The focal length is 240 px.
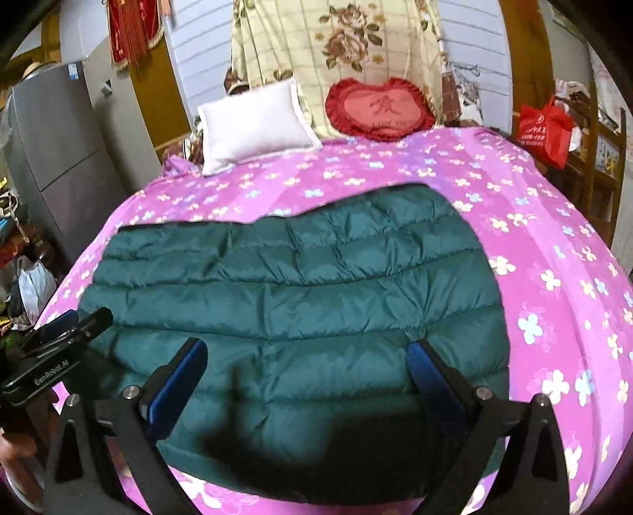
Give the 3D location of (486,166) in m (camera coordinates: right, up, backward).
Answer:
(0.489, 0.281, -0.475)

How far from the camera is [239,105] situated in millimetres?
741

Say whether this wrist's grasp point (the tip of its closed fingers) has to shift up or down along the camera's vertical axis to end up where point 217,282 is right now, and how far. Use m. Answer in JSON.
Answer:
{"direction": "up", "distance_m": 0.027}

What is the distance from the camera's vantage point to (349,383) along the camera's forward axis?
0.125 m

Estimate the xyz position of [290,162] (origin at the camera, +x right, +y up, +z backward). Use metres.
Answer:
(-0.044, 0.314, -0.653)

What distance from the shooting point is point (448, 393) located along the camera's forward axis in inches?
2.68

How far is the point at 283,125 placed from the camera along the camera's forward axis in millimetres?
736

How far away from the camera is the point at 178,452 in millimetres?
110

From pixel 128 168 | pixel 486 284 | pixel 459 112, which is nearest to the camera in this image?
pixel 486 284

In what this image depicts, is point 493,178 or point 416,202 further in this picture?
point 493,178

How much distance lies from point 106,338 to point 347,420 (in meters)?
0.226

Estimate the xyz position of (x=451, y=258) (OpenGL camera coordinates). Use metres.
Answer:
(0.111, 0.009, -0.160)

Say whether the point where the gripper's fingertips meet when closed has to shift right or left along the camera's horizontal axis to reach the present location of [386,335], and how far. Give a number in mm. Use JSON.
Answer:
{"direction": "right", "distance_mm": 50}

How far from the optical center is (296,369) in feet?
0.444

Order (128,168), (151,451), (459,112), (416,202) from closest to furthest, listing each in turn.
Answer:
(151,451)
(416,202)
(459,112)
(128,168)

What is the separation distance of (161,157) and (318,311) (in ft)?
5.287

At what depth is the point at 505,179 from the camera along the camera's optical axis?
1.359ft

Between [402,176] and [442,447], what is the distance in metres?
0.508

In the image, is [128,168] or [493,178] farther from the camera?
[128,168]

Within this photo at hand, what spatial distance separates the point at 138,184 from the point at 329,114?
4.844ft

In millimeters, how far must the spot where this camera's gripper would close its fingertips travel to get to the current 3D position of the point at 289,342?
28

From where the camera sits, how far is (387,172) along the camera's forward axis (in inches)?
19.61

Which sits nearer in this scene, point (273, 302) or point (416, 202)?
point (273, 302)

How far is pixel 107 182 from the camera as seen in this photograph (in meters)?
1.025

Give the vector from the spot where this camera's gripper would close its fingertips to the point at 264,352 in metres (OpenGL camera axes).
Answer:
(-0.028, -0.017, -0.020)

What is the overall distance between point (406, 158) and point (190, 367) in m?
0.658

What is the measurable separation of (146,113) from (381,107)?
1.347 metres
